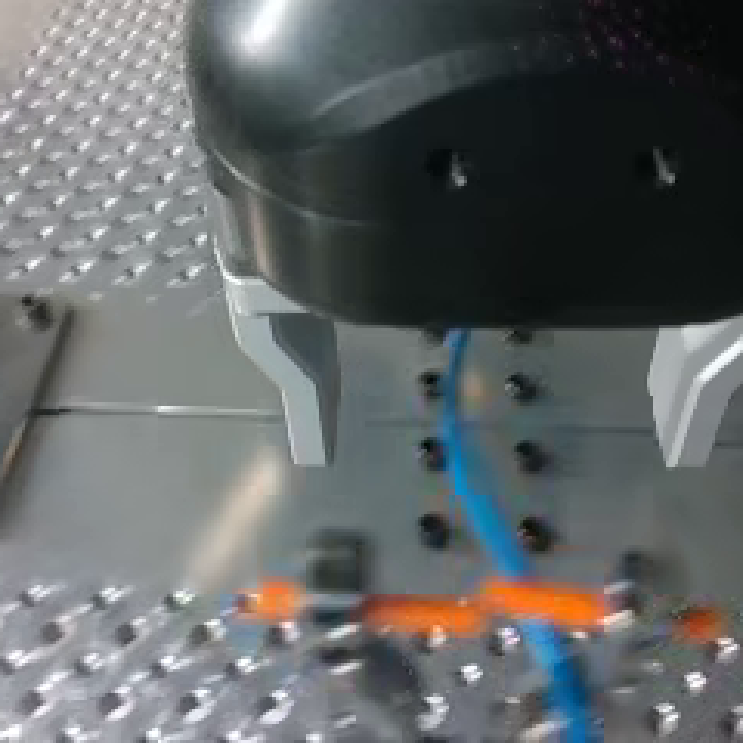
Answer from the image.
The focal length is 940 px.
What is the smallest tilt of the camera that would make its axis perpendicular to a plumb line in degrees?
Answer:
46°
